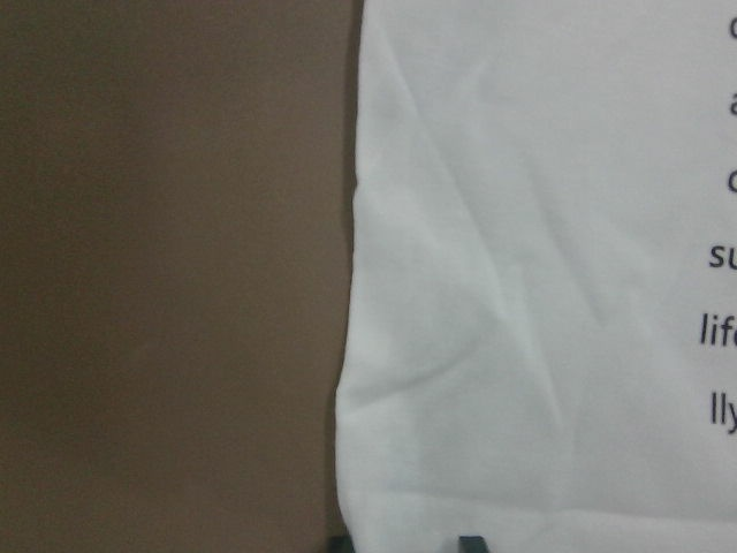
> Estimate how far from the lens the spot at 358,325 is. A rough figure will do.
about 160 mm
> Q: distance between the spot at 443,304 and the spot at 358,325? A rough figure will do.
about 26 mm
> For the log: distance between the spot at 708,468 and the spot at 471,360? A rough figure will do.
about 85 mm
